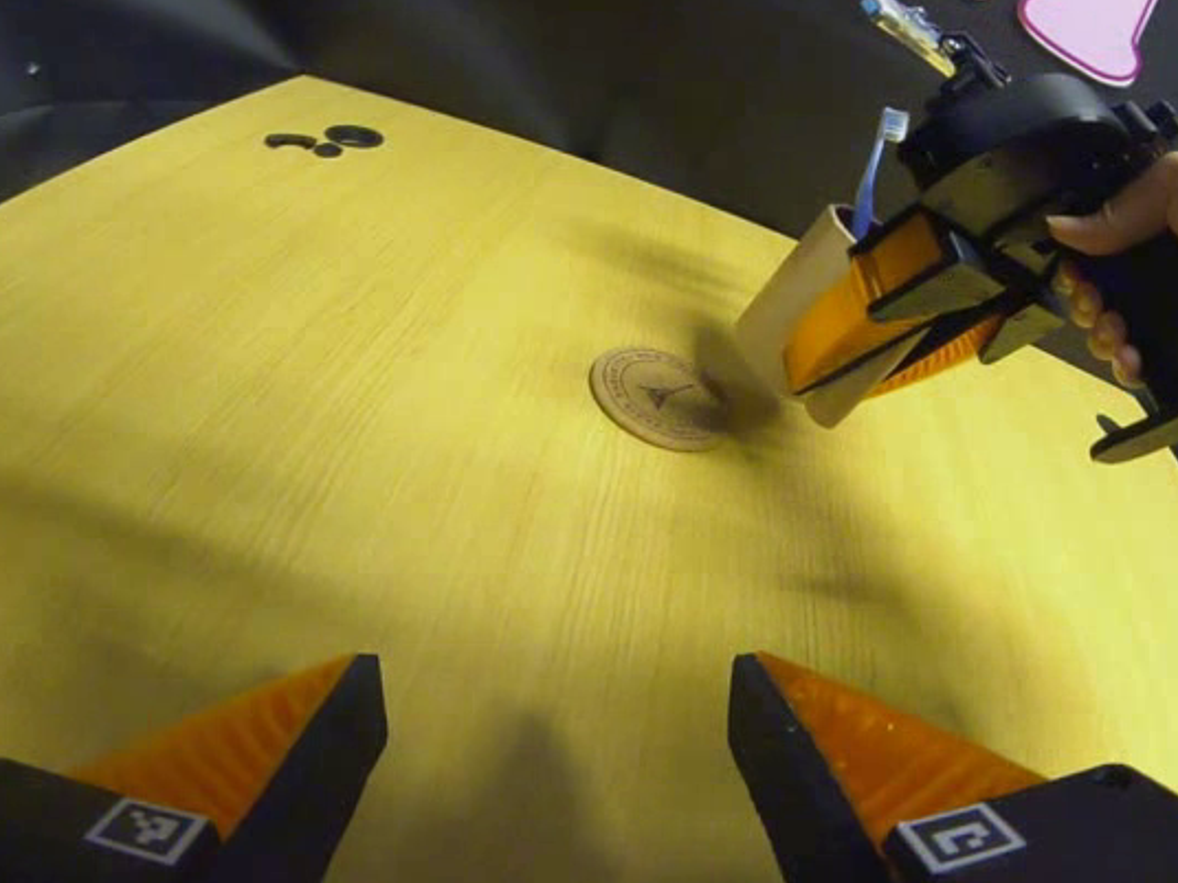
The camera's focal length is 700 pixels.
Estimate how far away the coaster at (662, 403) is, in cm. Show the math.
True span ≈ 8.5 cm
Edge pixels: (594, 365), (724, 430)
Apparent span = √((724 − 594)² + (430 − 365)²) = 145 px
Depth = focal length × true span ÷ apparent span = 700 × 8.5 ÷ 145 = 41.0 cm
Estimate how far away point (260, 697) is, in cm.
11.7
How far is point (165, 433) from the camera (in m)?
0.263
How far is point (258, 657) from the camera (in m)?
0.201
